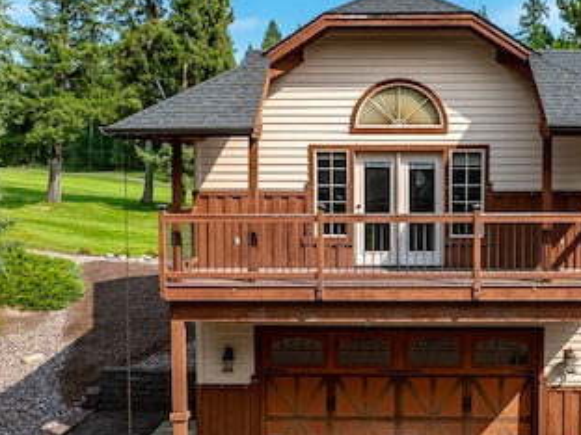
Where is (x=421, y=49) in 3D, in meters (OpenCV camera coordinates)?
(2.28, -2.91, 10.87)

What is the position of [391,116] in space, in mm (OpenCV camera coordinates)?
(1780, -1763, 10997)

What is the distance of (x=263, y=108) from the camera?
11121mm

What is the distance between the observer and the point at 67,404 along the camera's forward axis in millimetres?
15226

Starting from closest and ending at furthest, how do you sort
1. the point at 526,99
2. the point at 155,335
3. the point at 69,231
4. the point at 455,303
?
the point at 455,303, the point at 526,99, the point at 155,335, the point at 69,231

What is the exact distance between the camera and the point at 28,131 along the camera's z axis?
32.5m

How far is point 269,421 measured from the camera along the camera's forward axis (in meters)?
11.4

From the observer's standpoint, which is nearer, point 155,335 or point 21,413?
point 21,413

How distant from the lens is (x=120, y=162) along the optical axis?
61626 mm

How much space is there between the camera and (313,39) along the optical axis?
10916 millimetres

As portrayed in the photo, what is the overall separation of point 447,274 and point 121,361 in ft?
34.9

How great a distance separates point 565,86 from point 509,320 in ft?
13.9

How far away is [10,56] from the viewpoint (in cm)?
2438

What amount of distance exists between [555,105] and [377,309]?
14.3 ft

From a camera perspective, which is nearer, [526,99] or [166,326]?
[526,99]

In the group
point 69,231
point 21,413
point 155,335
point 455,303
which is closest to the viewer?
point 455,303

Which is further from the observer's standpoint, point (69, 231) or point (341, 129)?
point (69, 231)

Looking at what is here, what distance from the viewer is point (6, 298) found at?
20832mm

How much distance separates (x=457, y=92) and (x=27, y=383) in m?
12.2

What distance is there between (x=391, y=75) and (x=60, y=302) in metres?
14.2

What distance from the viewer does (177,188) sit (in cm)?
1099

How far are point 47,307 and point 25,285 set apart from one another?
1.01 metres

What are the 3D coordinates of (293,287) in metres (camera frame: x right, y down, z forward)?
(0.07, 1.00, 9.25)
